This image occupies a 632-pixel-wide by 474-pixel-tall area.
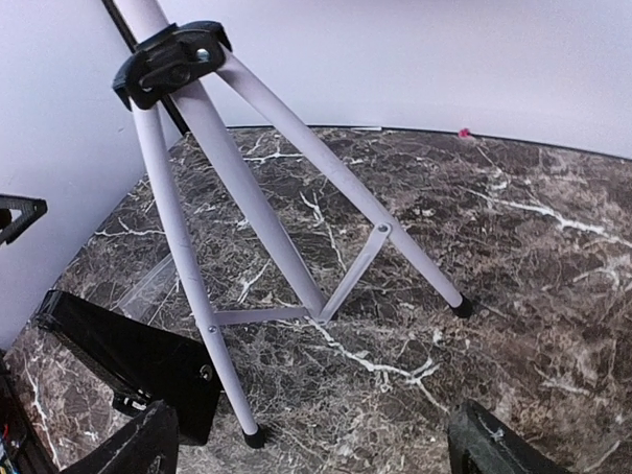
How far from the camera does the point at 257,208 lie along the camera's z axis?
0.233 m

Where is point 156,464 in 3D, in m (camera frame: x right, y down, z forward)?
(-0.045, 0.064, 0.080)

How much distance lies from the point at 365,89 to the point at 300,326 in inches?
15.88

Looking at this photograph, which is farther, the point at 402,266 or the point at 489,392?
the point at 402,266

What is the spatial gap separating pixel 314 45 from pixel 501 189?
0.373 metres

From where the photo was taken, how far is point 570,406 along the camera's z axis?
23.0cm

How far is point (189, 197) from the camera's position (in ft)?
2.061

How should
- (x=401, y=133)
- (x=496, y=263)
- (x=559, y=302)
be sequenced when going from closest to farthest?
(x=559, y=302)
(x=496, y=263)
(x=401, y=133)

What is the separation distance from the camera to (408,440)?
10.48 inches

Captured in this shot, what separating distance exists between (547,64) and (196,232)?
0.577 m

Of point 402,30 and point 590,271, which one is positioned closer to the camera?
point 590,271

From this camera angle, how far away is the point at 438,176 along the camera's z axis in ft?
1.516

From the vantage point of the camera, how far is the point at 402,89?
0.529 metres

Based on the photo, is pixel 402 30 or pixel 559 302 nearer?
pixel 559 302

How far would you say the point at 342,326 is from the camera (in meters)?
0.363

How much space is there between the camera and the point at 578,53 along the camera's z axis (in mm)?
336

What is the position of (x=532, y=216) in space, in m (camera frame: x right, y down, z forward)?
(0.257, -0.025, 0.372)

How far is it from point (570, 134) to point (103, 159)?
920mm

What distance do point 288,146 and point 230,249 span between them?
23.3cm

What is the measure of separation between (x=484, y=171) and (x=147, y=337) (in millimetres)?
446

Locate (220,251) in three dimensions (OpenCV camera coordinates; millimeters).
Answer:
(-136, 20, 501)

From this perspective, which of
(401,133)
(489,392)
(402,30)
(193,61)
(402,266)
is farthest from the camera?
(401,133)

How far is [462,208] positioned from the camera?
41.5 centimetres
